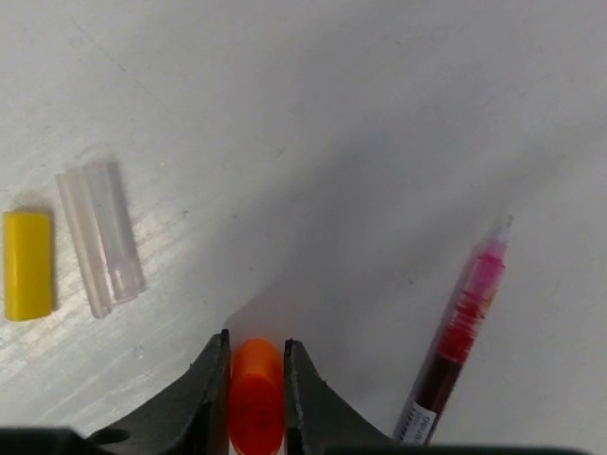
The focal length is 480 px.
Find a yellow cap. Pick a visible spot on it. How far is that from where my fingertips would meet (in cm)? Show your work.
Where the fingertips would meet: pixel (262, 349), depth ≈ 14.9 cm
Yellow cap: pixel (28, 264), depth ≈ 13.8 cm
Forward = object depth − fingertip depth = 13.8 − 14.9 = -1.1 cm
Right of the fingertips ≈ -6.7 cm
Down from the fingertips ≈ -2.5 cm
Distance = √(forward² + right² + down²) = √((-1.1)² + (-6.7)² + (-2.5)²) = 7.2 cm
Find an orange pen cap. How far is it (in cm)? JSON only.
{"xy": [256, 409], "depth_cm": 12.8}
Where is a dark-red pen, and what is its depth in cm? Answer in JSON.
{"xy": [457, 338], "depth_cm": 15.3}
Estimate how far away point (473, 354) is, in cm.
16.0
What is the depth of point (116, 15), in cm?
13.2
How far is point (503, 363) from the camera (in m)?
0.16
